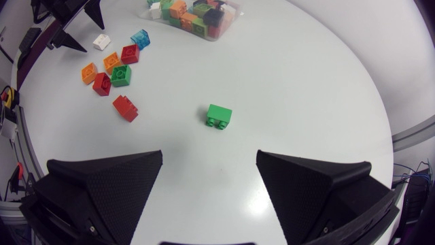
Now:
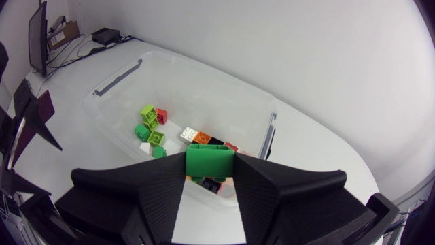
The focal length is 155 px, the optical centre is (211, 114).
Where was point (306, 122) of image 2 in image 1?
[307, 17]
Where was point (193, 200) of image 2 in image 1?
[198, 40]
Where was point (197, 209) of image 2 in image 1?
[202, 46]
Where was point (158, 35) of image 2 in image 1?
out of view
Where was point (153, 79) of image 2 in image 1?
out of view
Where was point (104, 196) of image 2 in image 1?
on the gripper
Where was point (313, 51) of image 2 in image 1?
out of view
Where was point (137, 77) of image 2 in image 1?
out of view
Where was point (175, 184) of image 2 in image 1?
on the gripper
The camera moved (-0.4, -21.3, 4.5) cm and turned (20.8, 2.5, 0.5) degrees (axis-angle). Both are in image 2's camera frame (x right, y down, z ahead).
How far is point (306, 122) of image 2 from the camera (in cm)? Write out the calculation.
In image 1: (307, 17)
Lens distortion: too large to triangulate
Depth ≈ 45.8 cm
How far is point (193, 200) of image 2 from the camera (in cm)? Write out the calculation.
In image 1: (198, 40)
Lens distortion: too large to triangulate
Depth ≈ 27.8 cm
